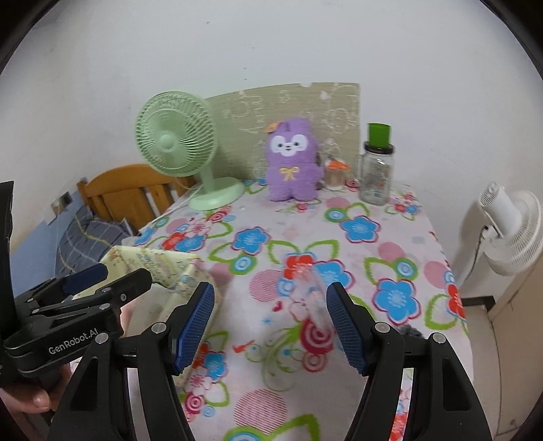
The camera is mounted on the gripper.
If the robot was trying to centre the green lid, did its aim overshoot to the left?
Yes.
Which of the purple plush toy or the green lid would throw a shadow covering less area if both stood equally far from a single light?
The green lid.
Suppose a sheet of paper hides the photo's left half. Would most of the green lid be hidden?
No.
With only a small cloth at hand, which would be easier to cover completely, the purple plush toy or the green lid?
The green lid.
